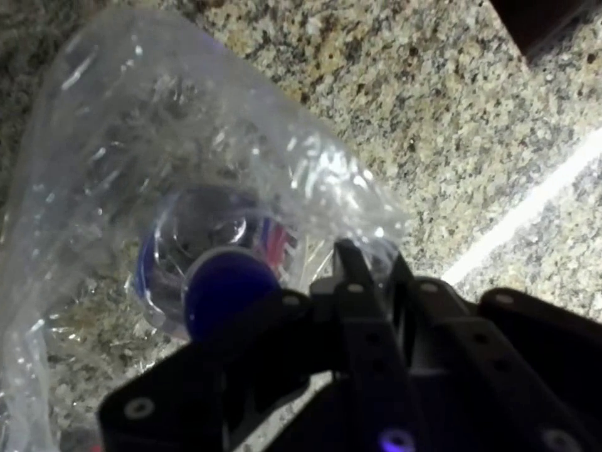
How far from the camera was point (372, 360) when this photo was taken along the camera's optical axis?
92 mm

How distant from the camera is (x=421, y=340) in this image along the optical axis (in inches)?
4.94

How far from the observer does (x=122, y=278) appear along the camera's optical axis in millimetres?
294

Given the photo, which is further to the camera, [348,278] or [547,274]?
[547,274]

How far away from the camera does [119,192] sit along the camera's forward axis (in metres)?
0.284

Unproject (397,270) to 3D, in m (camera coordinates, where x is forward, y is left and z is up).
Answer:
(0.147, -0.031, -0.014)

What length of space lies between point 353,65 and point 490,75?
10.3cm

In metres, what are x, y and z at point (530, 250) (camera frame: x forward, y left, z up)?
(0.364, -0.179, -0.019)

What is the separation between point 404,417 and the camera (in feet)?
0.243

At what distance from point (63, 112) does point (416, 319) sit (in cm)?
24.6

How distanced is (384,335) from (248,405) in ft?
0.118

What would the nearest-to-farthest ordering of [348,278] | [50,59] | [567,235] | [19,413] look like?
1. [348,278]
2. [50,59]
3. [19,413]
4. [567,235]

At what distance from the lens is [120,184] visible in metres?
0.283

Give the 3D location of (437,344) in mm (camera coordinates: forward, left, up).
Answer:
(109, -32, -28)

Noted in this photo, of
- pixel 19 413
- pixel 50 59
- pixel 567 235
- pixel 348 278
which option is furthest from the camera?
pixel 567 235

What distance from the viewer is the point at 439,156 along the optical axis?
13.14 inches

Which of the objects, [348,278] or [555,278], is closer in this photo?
[348,278]

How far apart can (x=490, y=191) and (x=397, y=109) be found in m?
0.096

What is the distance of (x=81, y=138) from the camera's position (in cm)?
27.6

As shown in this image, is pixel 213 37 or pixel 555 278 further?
pixel 555 278

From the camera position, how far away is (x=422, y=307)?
4.83 inches

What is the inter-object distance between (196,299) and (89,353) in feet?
0.668

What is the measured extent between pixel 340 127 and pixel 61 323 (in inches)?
8.80
